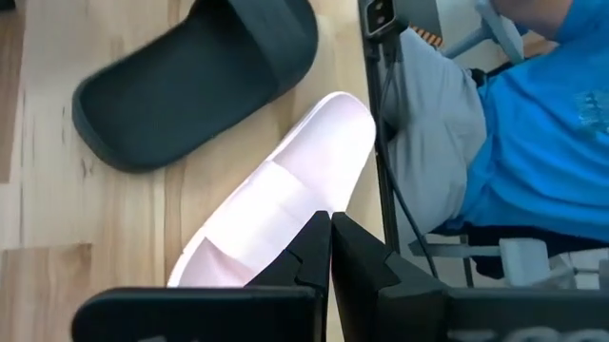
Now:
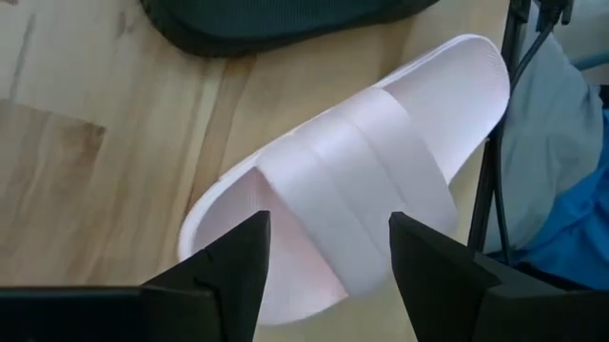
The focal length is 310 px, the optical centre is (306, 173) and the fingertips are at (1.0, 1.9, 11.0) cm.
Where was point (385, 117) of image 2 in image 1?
[281, 183]
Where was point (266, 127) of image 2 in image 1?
[207, 202]
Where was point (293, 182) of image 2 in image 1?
[234, 244]
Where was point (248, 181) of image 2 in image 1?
[204, 245]
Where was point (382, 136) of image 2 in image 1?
[283, 196]
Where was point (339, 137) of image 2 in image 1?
[254, 205]
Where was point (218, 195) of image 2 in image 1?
[185, 262]
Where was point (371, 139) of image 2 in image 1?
[276, 200]
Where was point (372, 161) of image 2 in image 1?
[282, 213]
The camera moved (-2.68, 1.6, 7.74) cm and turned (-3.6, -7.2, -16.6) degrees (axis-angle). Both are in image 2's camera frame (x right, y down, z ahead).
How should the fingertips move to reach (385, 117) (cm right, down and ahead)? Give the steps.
Same point in image 1: (281, 183)
Lens distortion: small
Corrected for the turn = (281, 183) rotated by (3.6, 7.2, 16.6) degrees = (320, 162)
Disparity in x = 320 - 385 = -65 px
Pixels from centre = 320 - 306 = 14 px
Depth = (focal length · move right - pixels from centre · move ahead) / disparity = (310 · (-2.68) - 14 · 7.74) / (-65) = (-830.8 - 108.36) / (-65) = -939.16 / (-65) = 14.4 cm
Right of the camera = (x - centre x) · depth / focal length = (385 - 306) · 14.4 / 310 = 3.7 cm
Down from the camera = (y - centre y) · depth / focal length = (117 - 173) · 14.4 / 310 = -2.6 cm
Offset = (right, down, depth) - fingertips = (3.7, -2.6, 14.4) - (1.0, 1.9, 11.0) = (2.7, -4.5, 3.4) cm
If I closed now, would that point be between the fingertips? no
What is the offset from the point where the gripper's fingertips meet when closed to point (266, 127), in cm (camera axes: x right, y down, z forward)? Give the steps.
Same point in image 1: (207, 202)
Lens distortion: small
Corrected for the turn = (207, 202) rotated by (3.6, 7.2, 16.6) degrees = (247, 159)
Disparity in y = 159 - 127 = 32 px
Pixels from centre = 159 - 173 = -14 px
Depth = (focal length · move down - pixels from centre · move ahead) / disparity = (310 · 1.6 - (-14) · 7.74) / 32 = (496 - (-108.36)) / 32 = 604.36 / 32 = 18.9 cm
Right of the camera = (x - centre x) · depth / focal length = (266 - 306) · 18.9 / 310 = -2.4 cm
Down from the camera = (y - centre y) · depth / focal length = (127 - 173) · 18.9 / 310 = -2.8 cm
Offset = (right, down, depth) - fingertips = (-2.4, -2.8, 18.9) - (1.0, 1.9, 11.0) = (-3.4, -4.7, 7.9) cm
If I closed now, would that point be between the fingertips? no
